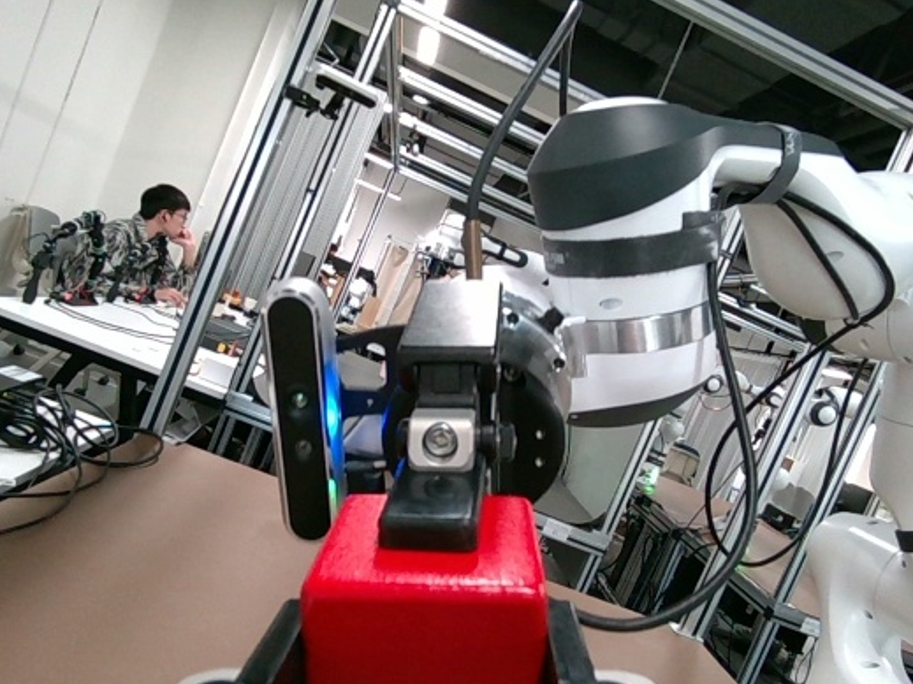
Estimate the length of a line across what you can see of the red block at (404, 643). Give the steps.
Real span ~ 4.7 cm
Edges: (305, 643), (546, 643)
Apparent span = 546 - 305 = 241 px
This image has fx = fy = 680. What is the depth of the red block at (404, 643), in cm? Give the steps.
Distance = focal length * real span / apparent span = 680 * 4.7 / 241 = 13.3 cm
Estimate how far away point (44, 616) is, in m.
0.690
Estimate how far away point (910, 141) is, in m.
1.365
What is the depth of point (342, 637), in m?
0.133
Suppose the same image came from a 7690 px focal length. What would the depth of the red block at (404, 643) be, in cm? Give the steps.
Distance = focal length * real span / apparent span = 7690 * 4.7 / 241 = 150.0 cm
